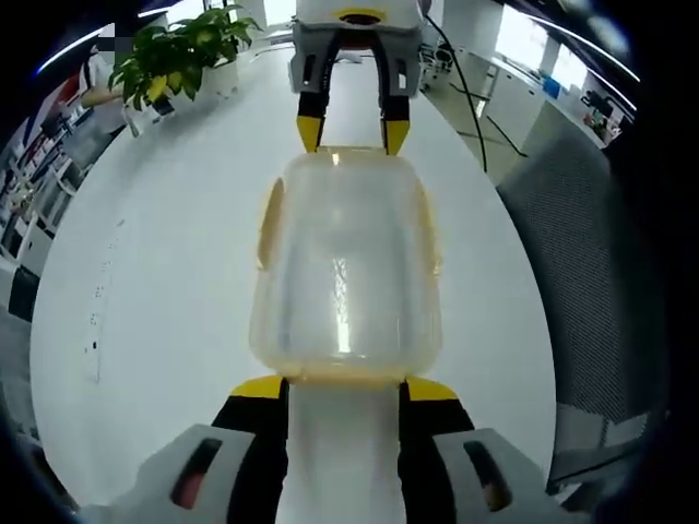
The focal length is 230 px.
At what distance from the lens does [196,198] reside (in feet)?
0.855

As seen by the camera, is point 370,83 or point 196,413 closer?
point 196,413

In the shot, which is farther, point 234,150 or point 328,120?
point 328,120

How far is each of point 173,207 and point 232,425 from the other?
1.048ft

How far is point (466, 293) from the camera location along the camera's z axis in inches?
8.10

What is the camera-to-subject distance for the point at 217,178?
276mm

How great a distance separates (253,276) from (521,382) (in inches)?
11.47

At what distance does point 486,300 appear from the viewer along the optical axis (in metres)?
0.202

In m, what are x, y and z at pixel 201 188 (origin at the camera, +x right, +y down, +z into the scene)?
(-0.207, -0.116, 0.269)

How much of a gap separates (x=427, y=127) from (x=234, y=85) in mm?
460

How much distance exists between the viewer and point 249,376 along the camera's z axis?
17.1cm

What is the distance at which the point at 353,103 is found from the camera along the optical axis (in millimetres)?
376

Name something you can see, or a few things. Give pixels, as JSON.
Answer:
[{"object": "grey mesh chair", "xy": [579, 273]}, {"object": "potted plant", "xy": [175, 55]}]

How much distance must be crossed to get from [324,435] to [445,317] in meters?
0.147

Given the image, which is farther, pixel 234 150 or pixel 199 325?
pixel 234 150

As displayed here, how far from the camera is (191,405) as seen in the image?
0.501 feet

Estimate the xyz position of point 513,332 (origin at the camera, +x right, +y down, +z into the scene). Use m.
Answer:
(0.172, 0.065, 0.186)

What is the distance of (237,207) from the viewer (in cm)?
24.9
